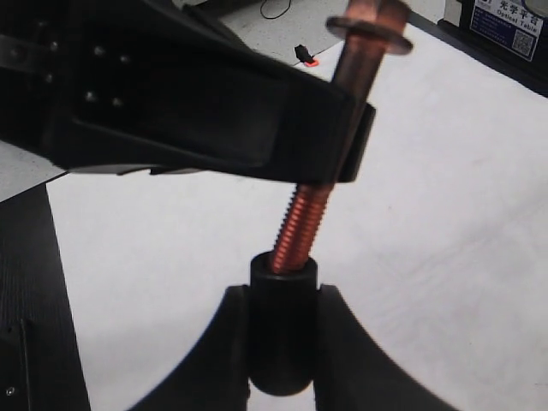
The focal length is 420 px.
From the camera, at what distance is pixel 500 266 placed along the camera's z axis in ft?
1.331

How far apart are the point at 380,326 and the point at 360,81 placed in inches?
13.45

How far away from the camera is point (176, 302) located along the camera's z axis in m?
0.449

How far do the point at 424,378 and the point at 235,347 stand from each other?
32.9 centimetres

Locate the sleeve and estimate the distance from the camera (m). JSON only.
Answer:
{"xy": [282, 330], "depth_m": 0.103}

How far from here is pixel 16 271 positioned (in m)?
0.519

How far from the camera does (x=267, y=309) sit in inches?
4.04

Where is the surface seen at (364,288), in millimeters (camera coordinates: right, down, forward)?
(87, 101, 419)

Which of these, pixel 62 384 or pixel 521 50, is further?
pixel 521 50

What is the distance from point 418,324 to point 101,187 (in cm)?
44.0

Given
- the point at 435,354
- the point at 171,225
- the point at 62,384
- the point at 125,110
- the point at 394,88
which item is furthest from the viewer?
the point at 394,88

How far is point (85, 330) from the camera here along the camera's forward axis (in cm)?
45.0

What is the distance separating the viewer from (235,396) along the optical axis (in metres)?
0.076

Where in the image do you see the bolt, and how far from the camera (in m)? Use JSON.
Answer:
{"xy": [302, 223], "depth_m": 0.102}

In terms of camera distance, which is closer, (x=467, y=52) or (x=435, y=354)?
(x=435, y=354)

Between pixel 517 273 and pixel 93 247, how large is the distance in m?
0.467

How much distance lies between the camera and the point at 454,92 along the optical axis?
56.3cm

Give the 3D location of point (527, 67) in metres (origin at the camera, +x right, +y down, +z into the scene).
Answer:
(0.360, -0.173, 0.609)

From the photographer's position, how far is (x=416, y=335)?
38.1cm
